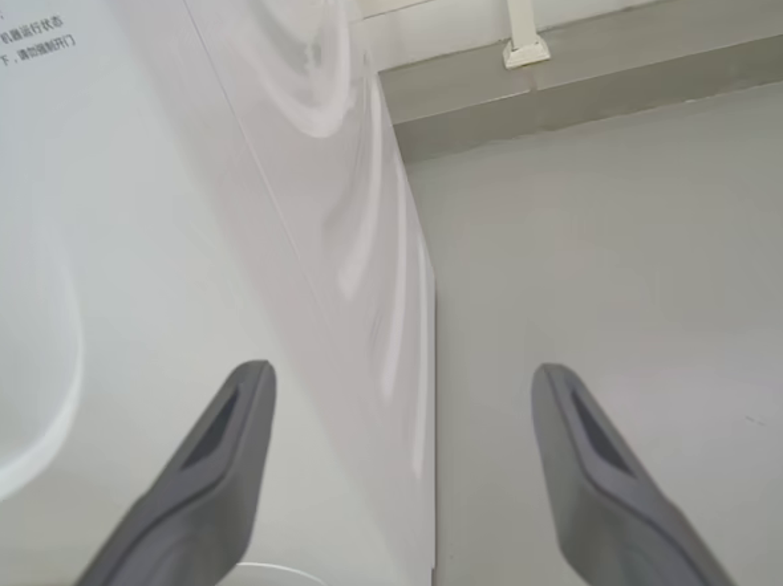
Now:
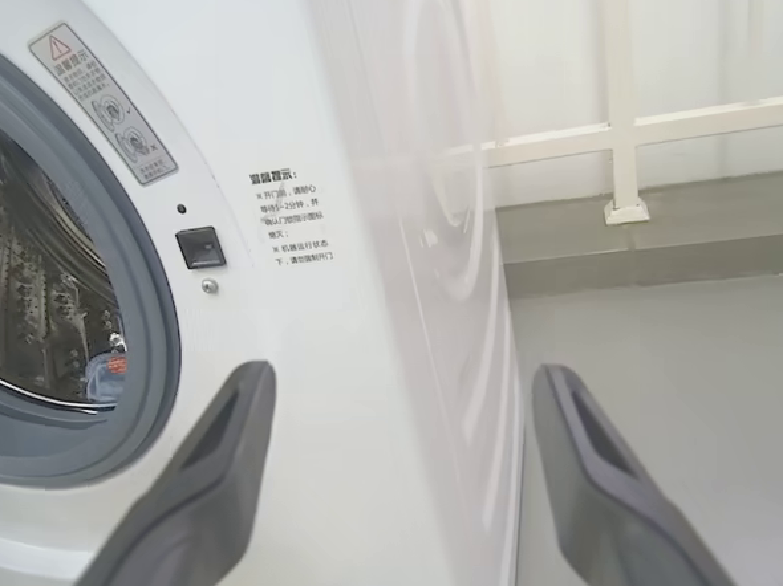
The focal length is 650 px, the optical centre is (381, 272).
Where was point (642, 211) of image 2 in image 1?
[542, 49]
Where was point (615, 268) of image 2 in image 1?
[518, 114]
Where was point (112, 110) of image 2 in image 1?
out of view
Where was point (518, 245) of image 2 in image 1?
[411, 103]
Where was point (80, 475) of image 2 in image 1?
out of view
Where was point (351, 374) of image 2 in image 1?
[149, 214]
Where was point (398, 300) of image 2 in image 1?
[195, 105]
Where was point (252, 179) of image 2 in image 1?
out of view
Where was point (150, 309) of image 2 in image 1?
out of view
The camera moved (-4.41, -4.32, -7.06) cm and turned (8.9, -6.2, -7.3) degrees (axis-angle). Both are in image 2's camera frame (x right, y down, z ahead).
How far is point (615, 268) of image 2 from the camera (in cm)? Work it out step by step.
In image 1: (518, 114)
Lens distortion: small
With the camera's turn undone = (518, 114) rotated by (-8.9, 6.2, 7.3) degrees = (602, 238)
Parallax in y = 238 - 268 = -30 px
Pixels from centre = 238 - 272 = -34 px
Depth = (focal length * move down - pixels from centre * move ahead) / parallax = (650 * (-4.32) - (-34) * (-7.06)) / (-30) = (-2808 - 240.04) / (-30) = -3048.04 / (-30) = 101.6 cm
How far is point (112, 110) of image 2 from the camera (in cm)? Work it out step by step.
In image 1: out of view, so can't triangulate
Depth ≈ 30.3 cm
